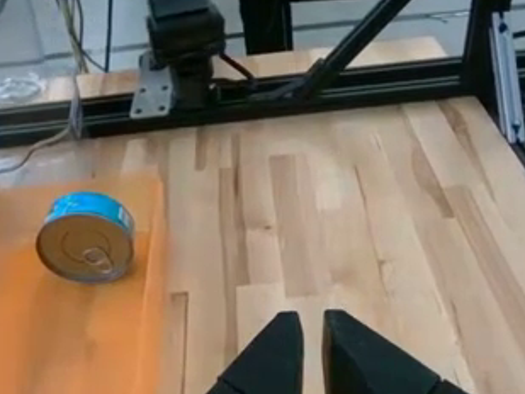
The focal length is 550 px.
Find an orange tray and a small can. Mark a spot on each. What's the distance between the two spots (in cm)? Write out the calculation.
Orange tray: at (26, 364), depth ≈ 46.1 cm
Small can: at (85, 231), depth ≈ 48.1 cm
Gap in the image plane ≈ 12.0 cm
Depth gap = 48.1 - 46.1 = 2.0 cm
Straight-line distance = √(gap in the image plane² + depth gap²) = √(12.0² + 2.0²) = 12.2 cm
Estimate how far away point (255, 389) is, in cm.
7.1
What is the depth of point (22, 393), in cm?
44.2
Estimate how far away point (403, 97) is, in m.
0.703
